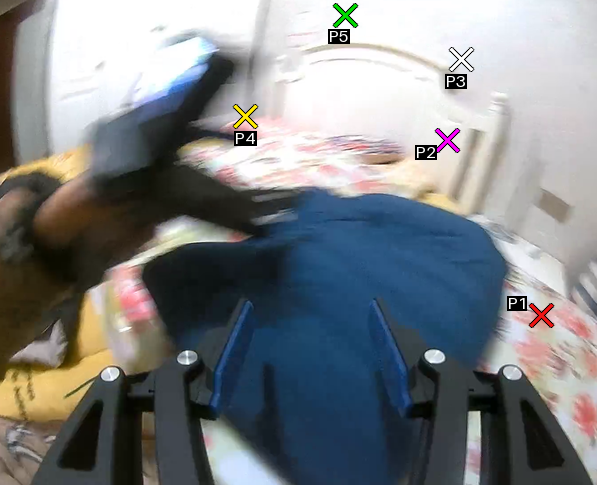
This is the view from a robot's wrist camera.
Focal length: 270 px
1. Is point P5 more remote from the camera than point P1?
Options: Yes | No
Yes
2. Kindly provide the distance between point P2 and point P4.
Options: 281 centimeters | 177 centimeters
177 centimeters
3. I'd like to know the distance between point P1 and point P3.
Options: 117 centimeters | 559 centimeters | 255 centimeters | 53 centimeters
117 centimeters
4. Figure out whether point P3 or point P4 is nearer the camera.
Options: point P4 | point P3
point P3
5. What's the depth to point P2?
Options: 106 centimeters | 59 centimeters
106 centimeters
